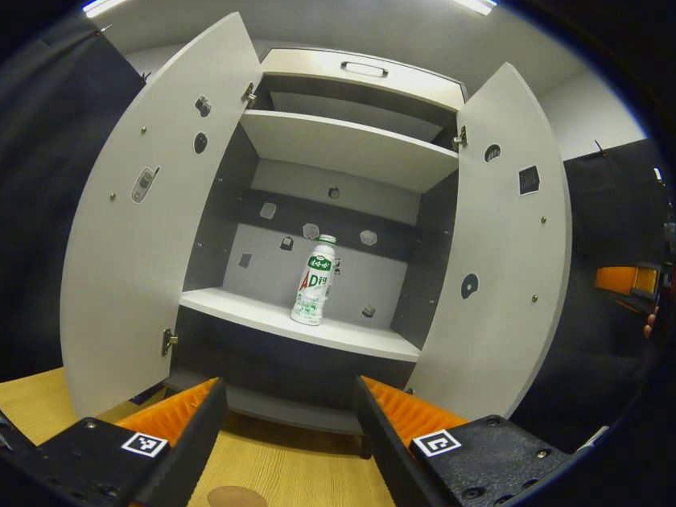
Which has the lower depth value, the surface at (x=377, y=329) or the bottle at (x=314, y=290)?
bottle at (x=314, y=290)
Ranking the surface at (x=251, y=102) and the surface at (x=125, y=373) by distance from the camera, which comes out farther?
surface at (x=251, y=102)
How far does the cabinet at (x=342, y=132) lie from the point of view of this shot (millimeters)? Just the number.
500
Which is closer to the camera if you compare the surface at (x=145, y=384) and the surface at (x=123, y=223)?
surface at (x=123, y=223)
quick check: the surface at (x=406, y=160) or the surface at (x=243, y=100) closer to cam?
surface at (x=243, y=100)
